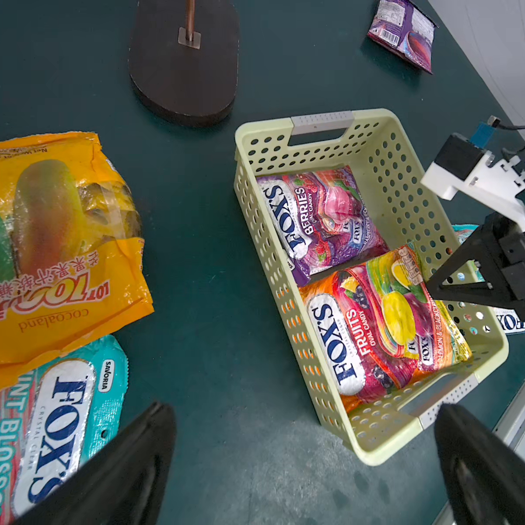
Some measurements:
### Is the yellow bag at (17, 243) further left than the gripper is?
Yes

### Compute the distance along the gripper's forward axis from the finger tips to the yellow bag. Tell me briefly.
Close to 13.0 cm.

